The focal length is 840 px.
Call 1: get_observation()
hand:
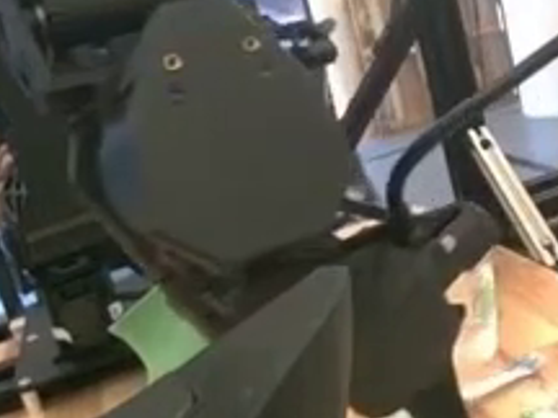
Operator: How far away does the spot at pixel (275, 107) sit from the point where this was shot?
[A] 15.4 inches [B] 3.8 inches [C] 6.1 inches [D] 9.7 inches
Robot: D
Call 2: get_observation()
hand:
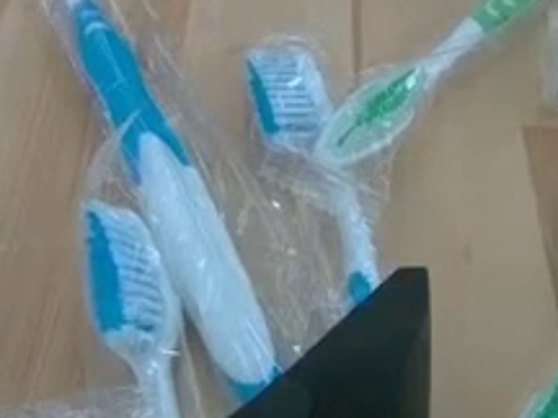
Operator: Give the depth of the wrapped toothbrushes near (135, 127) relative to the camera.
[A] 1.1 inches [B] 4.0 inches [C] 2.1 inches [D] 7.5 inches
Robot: D
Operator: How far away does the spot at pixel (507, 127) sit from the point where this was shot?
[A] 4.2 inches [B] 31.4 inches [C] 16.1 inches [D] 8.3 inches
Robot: D
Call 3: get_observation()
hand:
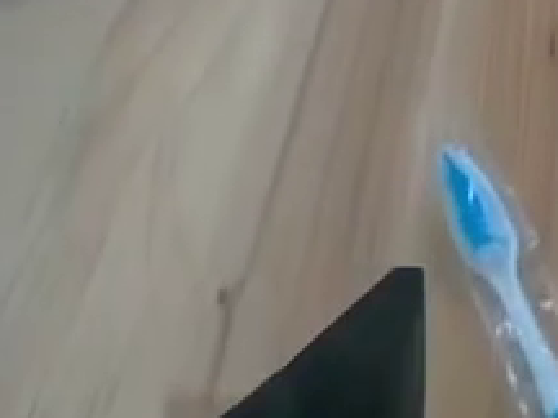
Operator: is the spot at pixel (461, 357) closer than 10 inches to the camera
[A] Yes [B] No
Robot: A
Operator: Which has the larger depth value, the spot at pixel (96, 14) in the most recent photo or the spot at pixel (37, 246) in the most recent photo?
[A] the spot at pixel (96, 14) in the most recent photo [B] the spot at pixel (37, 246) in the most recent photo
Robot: A
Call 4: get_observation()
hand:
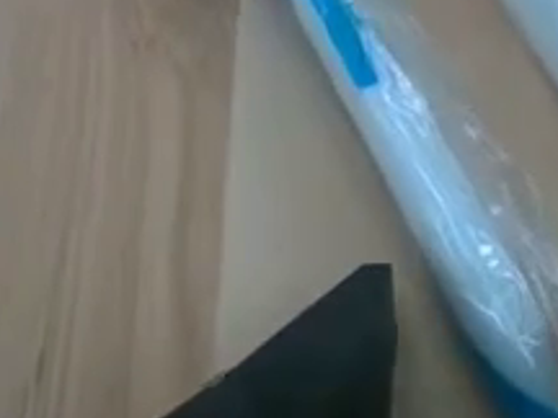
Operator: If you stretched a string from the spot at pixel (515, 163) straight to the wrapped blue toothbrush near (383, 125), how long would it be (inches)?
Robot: 0.8 inches.
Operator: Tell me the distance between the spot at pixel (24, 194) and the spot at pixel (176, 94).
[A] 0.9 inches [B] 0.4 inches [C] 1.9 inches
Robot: A
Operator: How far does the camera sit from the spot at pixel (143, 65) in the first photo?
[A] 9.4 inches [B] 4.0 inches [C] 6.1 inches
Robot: A
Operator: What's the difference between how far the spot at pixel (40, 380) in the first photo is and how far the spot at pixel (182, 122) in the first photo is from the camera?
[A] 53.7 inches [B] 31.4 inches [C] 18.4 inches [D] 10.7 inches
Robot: C
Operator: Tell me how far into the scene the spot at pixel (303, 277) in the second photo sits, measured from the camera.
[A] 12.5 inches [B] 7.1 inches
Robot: B
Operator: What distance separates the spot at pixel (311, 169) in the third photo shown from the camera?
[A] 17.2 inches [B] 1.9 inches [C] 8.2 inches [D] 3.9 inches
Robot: C
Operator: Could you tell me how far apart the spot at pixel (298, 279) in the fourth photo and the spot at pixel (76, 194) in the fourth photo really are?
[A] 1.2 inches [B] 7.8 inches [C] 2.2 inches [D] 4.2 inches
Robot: A
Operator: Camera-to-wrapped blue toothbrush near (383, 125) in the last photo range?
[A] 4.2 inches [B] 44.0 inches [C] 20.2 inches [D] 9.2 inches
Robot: A
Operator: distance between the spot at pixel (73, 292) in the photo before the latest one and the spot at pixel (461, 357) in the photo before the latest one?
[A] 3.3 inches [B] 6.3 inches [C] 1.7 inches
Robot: A
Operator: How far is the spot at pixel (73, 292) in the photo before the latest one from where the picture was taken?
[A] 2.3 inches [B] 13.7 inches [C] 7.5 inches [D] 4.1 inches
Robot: C
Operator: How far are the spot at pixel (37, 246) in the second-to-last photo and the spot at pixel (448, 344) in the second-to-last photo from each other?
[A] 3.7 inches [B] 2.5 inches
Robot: A
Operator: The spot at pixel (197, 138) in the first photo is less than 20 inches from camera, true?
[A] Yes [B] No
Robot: A
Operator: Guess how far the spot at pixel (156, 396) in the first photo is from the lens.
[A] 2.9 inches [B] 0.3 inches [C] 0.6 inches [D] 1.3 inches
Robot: A
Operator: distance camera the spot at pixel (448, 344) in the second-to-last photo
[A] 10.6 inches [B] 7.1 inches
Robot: B
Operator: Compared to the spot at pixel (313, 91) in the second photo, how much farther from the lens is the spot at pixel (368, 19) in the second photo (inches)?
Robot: 1.2 inches.
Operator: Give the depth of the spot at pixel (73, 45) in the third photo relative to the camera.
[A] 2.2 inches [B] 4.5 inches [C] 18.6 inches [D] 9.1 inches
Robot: D
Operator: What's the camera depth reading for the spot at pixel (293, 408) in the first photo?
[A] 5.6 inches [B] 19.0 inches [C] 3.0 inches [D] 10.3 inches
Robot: C
